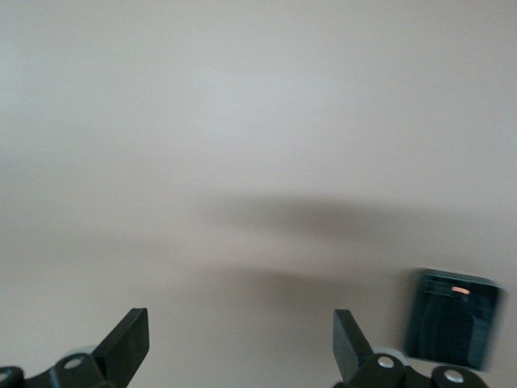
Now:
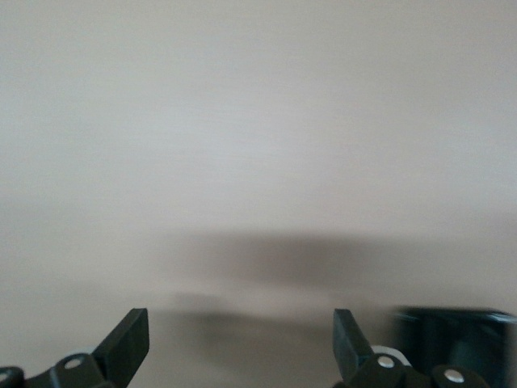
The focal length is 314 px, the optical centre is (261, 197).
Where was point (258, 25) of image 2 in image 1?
[361, 63]
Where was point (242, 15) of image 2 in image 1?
[350, 55]
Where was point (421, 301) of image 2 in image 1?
[469, 268]
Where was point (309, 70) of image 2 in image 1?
[398, 98]
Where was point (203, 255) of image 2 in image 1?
[312, 230]
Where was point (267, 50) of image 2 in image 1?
[367, 82]
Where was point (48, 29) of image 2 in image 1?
[204, 65]
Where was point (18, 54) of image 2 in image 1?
[182, 84]
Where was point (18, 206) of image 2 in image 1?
[180, 193]
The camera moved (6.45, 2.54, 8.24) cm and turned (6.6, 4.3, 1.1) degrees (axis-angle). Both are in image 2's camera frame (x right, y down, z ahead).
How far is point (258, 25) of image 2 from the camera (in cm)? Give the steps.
In image 1: (361, 63)
Lens distortion: small
Corrected for the turn = (361, 63) rotated by (-6.6, -4.3, -1.1) degrees = (330, 105)
Parallax in y = 105 - 25 = 80 px
Pixels from centre = 105 - 197 = -92 px
Depth = (focal length · move down - pixels from centre · move ahead) / parallax = (314 · 2.54 - (-92) · 8.24) / 80 = (797.56 - (-758.08)) / 80 = 1555.64 / 80 = 19.4 cm
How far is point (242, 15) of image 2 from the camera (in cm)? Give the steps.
In image 1: (350, 55)
Lens distortion: small
Corrected for the turn = (350, 55) rotated by (-6.6, -4.3, -1.1) degrees = (320, 97)
Parallax in y = 97 - 15 = 82 px
Pixels from centre = 97 - 197 = -100 px
Depth = (focal length · move down - pixels from centre · move ahead) / parallax = (314 · 2.54 - (-100) · 8.24) / 82 = (797.56 - (-824)) / 82 = 1621.56 / 82 = 19.8 cm
